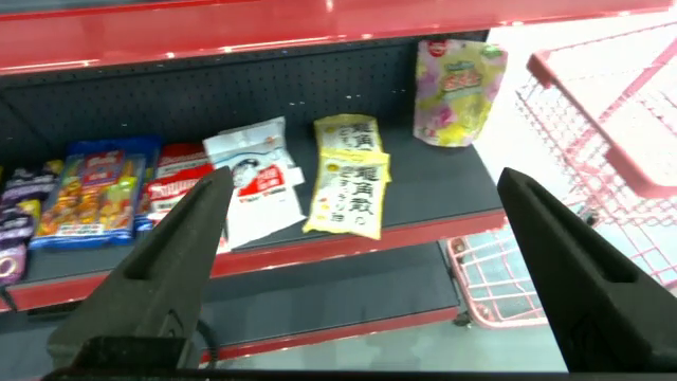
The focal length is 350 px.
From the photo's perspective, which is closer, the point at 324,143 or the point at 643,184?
the point at 643,184

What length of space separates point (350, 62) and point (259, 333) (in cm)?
68.6

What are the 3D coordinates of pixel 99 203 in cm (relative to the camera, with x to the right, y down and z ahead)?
(-42.0, 1.9, 61.8)

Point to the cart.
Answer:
[613,116]

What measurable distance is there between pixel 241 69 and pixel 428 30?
44.1cm

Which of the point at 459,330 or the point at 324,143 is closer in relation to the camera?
the point at 324,143

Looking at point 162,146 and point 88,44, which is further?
point 162,146

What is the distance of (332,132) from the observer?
731 millimetres

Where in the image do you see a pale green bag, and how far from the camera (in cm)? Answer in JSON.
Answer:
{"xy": [456, 90], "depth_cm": 66.5}

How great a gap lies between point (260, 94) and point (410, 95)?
31.6 centimetres

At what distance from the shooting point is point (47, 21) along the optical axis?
0.255m

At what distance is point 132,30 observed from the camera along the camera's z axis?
26.6 centimetres

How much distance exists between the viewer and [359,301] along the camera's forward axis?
3.084 feet

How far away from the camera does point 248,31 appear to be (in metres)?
0.280

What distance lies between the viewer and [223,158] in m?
0.648

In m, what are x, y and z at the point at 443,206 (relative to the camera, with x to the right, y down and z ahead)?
(0.197, 0.027, 0.658)

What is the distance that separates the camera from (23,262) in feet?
1.901

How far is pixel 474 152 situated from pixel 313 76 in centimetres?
36.4

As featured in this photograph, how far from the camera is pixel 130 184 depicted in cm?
64.1
